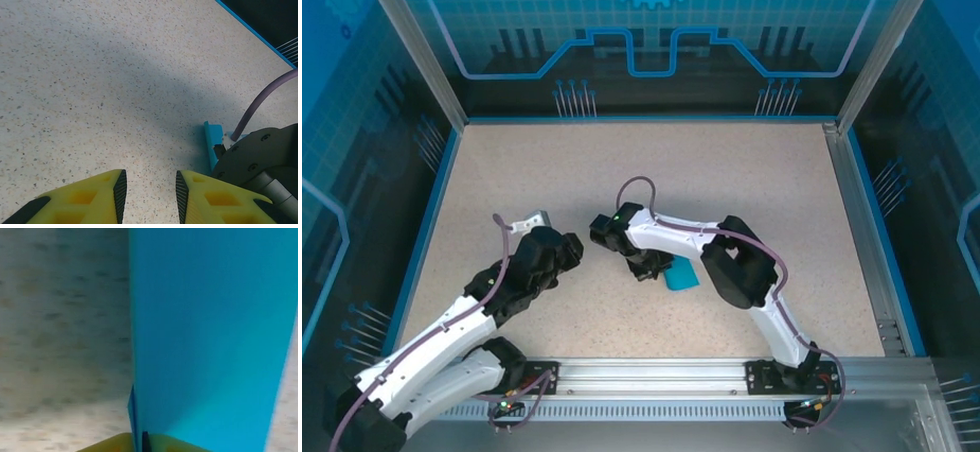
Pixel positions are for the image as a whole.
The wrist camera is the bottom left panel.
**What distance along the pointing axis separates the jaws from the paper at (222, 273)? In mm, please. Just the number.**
33

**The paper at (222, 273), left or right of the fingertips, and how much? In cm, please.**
right 2.5

